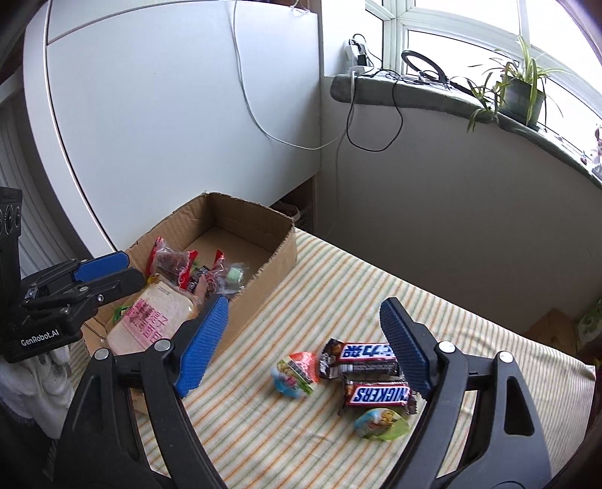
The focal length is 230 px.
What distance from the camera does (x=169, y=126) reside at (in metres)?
0.31

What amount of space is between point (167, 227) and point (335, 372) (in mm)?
275

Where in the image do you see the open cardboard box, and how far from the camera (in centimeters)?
(263, 278), 21.9 centimeters

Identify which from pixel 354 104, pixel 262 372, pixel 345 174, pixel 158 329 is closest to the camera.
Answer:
pixel 158 329

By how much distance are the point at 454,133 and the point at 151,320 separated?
0.64m

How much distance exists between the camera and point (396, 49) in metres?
0.84

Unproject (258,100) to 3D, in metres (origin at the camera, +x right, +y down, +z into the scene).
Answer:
(-0.094, -0.295, 0.433)

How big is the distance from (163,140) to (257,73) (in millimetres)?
241

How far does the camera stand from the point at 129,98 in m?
0.23

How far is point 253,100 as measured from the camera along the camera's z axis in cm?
42.2

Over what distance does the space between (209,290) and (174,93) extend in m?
0.32

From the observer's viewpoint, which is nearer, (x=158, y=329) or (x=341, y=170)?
(x=158, y=329)

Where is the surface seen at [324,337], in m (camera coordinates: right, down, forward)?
(0.022, 0.102, 0.220)

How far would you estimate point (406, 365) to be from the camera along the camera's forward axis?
7.4 centimetres

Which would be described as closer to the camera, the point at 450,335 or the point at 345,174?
the point at 450,335

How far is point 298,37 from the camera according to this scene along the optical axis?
415mm

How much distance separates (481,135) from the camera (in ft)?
1.22

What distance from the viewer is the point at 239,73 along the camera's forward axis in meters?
0.36
